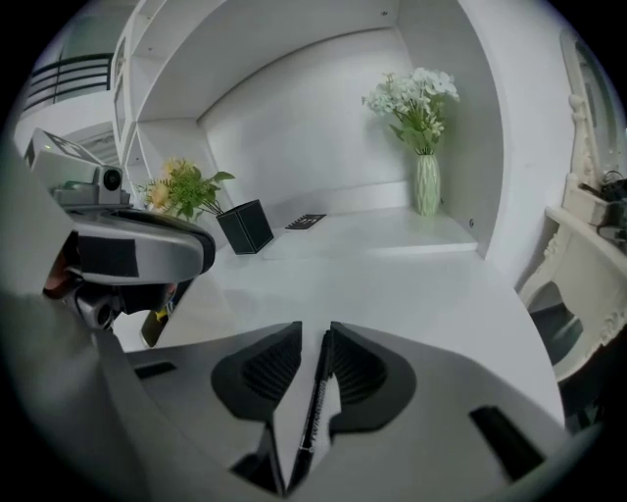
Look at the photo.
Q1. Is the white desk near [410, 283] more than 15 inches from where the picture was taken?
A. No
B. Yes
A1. A

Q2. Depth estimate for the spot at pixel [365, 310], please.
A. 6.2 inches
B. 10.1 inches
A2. A

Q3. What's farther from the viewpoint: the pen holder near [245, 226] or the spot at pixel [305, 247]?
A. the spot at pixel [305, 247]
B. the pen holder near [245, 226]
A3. B

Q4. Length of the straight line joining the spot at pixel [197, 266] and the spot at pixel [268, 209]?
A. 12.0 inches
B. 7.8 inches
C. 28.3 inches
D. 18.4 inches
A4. D

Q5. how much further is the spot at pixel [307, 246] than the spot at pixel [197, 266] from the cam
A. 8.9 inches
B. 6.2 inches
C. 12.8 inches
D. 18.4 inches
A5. A

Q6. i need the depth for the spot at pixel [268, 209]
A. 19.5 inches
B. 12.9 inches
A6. A

